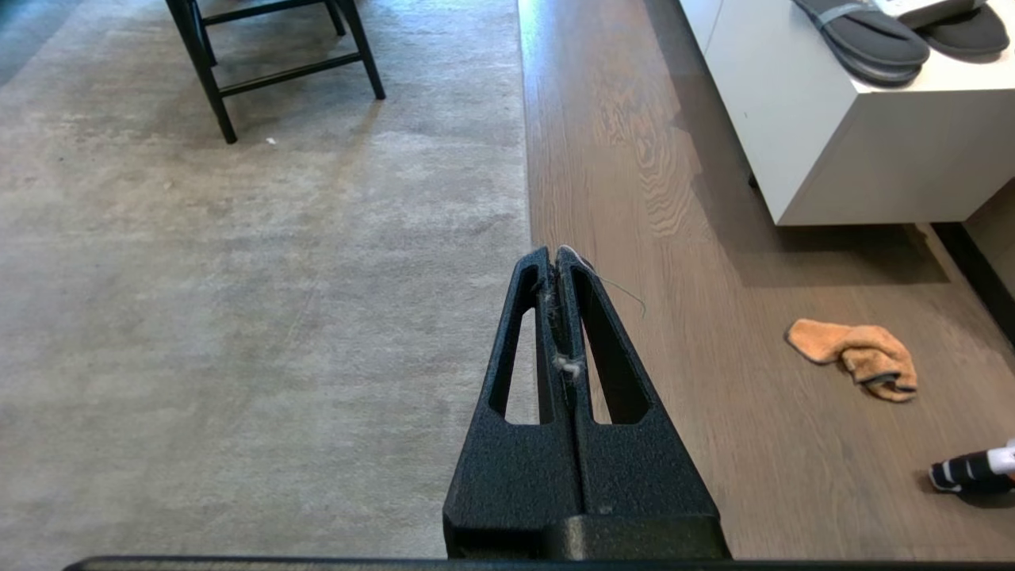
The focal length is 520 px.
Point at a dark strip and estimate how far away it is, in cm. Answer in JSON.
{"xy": [283, 76], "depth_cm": 124.7}
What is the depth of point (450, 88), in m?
1.42
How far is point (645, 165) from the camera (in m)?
1.25
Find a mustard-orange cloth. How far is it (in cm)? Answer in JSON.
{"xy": [875, 358], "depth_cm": 90.4}
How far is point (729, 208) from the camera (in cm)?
116.6
